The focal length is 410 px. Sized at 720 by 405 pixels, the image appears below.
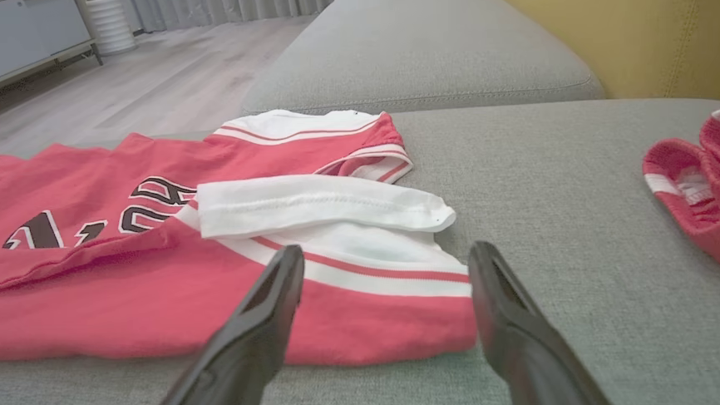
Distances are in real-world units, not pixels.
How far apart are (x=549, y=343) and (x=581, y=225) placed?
0.177 m

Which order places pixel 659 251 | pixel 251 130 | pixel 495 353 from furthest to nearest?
1. pixel 251 130
2. pixel 659 251
3. pixel 495 353

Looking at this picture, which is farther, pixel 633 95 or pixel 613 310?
pixel 633 95

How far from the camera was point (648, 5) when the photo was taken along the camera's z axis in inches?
19.51

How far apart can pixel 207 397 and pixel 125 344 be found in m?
0.138

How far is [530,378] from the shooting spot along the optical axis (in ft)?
0.221

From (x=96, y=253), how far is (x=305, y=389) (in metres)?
0.141

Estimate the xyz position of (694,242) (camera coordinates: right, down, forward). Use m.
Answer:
(0.163, 0.019, 0.188)

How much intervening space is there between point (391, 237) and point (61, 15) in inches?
120.31

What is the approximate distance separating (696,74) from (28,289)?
2.175 feet

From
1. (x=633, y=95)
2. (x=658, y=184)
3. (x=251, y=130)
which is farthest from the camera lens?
(x=633, y=95)

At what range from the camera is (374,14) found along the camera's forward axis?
0.943m

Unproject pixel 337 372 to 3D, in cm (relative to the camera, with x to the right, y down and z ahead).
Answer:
(-0.9, 7.1, 16.8)

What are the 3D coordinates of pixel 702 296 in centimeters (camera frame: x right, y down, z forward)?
(15.7, 4.3, 17.5)

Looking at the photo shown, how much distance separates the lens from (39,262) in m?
0.224

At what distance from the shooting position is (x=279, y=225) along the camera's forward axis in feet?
0.680

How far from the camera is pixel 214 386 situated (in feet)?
0.221

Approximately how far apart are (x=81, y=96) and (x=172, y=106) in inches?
28.13

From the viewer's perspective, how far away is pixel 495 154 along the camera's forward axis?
30.2 centimetres

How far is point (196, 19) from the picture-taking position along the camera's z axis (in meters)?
3.582

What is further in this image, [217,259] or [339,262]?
[217,259]

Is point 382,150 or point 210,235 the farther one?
point 382,150

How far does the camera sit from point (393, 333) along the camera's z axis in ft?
0.541
